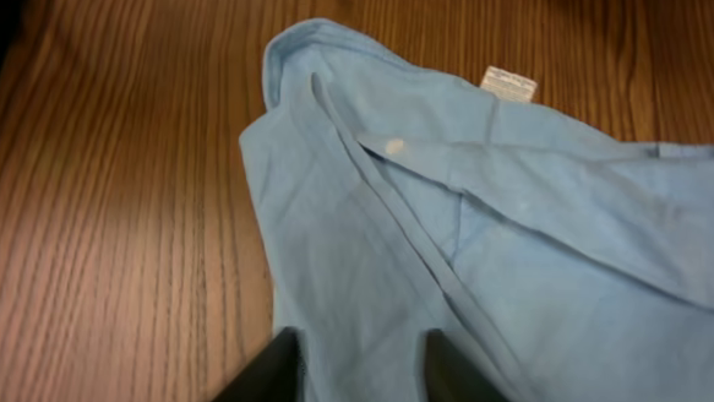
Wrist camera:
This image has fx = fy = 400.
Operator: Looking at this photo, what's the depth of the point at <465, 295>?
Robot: Around 0.17 m
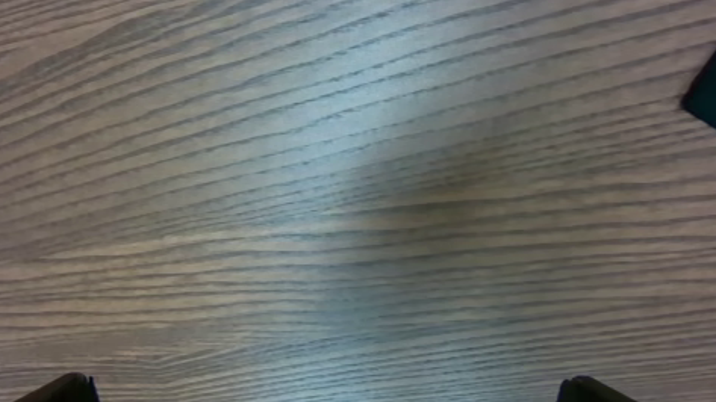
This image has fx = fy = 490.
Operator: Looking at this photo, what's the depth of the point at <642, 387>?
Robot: Around 0.27 m
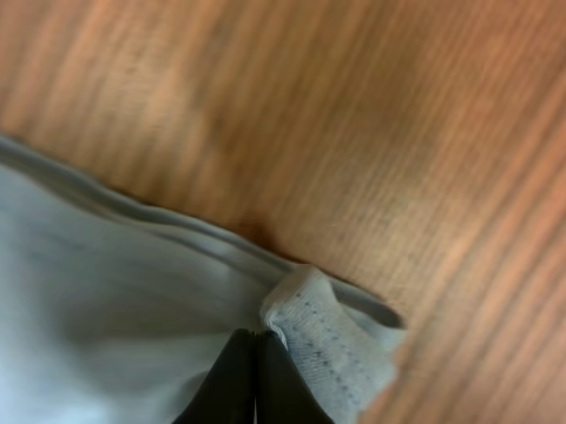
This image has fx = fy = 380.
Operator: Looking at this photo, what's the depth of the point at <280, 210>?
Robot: Around 0.11 m
